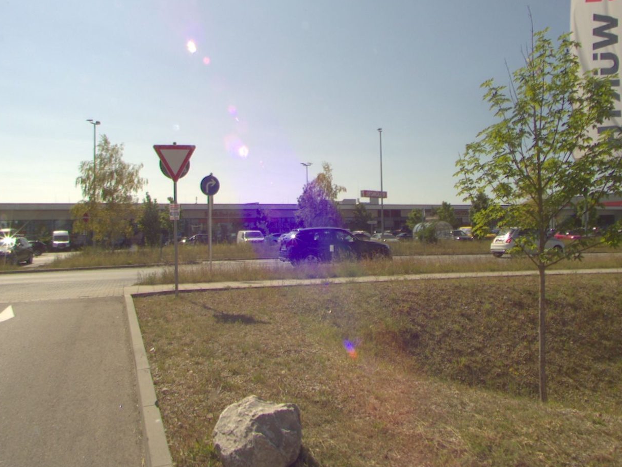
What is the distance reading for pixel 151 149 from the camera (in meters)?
9.73

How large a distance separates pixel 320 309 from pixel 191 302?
2.36m

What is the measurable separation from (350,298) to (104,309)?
4642mm

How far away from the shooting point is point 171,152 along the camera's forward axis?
9809 millimetres

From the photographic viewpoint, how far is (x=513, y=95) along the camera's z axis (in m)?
7.62

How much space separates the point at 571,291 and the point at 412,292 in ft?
12.6

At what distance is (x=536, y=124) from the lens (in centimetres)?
750

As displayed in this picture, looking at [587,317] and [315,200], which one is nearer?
[587,317]

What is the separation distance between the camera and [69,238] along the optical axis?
73342mm

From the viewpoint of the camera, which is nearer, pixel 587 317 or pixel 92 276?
pixel 587 317

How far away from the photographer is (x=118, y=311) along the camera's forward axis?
8.27 m

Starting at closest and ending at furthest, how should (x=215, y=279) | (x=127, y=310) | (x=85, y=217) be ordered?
(x=127, y=310), (x=215, y=279), (x=85, y=217)

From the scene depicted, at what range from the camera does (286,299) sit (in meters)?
9.62

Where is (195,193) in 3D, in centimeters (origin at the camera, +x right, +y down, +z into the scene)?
(-353, -116, 1497)

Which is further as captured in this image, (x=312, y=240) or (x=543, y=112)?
(x=312, y=240)

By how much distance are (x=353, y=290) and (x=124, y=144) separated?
2887 centimetres

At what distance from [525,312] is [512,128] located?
457cm

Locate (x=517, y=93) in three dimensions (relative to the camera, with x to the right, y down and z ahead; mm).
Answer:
(3145, -2051, 7735)

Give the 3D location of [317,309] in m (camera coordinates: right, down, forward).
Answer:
(0.11, 1.33, 9.28)

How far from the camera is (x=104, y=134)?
33990 mm

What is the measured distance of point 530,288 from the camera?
11559mm

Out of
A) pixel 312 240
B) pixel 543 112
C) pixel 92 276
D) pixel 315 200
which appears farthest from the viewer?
pixel 315 200

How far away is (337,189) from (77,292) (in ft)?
91.0
